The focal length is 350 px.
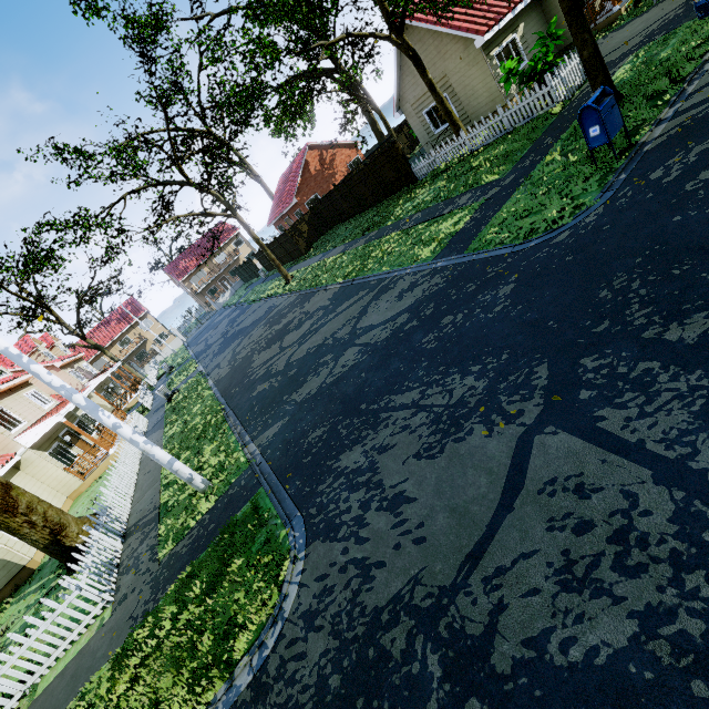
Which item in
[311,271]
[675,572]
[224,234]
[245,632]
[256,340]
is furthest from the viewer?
[224,234]

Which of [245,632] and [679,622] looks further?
[245,632]

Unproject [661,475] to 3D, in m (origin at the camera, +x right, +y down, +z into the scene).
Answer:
(2.61, 1.03, 3.01)

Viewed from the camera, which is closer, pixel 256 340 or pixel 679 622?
pixel 679 622

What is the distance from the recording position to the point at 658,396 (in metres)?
3.49

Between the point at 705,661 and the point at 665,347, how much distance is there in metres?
2.81

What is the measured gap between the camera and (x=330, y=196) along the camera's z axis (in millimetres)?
26000

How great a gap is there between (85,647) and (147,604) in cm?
176

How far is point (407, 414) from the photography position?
19.1ft

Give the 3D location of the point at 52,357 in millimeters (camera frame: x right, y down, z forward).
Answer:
(-25294, 232, 29703)

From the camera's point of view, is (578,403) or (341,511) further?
(341,511)

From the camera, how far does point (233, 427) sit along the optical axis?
1083 cm

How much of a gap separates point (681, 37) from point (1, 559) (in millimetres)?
27137

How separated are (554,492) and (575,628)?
1.11m

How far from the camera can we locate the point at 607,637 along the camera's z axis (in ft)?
8.30

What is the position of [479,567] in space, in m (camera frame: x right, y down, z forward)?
(1.20, 2.06, 3.42)

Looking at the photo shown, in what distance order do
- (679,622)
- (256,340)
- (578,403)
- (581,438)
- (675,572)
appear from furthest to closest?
(256,340)
(578,403)
(581,438)
(675,572)
(679,622)

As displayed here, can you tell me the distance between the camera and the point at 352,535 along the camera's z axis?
4723mm

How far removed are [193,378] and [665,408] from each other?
22.2 meters

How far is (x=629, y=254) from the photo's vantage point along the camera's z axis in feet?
17.0

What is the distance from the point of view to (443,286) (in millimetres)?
8445

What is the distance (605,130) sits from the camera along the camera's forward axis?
23.2 feet

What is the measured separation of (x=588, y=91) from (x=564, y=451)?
13.8m
